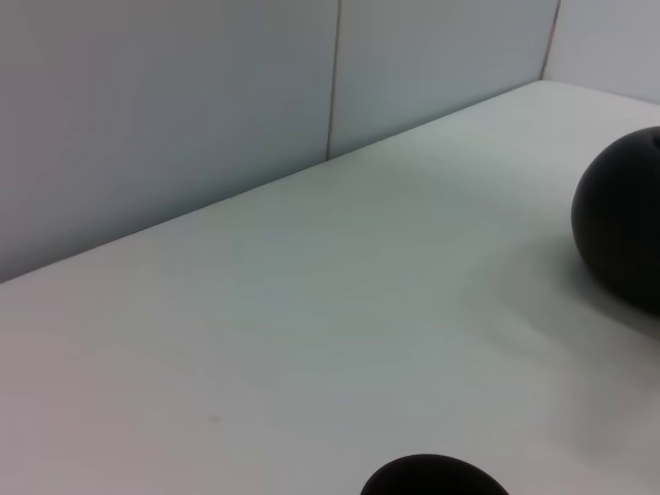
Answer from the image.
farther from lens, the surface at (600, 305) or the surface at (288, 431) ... surface at (600, 305)
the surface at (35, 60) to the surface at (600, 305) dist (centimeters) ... 32.3
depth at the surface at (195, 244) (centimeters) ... 38.0
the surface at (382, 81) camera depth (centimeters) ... 53.4
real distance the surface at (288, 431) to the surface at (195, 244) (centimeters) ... 16.0
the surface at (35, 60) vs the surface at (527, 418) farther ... surface at (35, 60)
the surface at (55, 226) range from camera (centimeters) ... 36.0
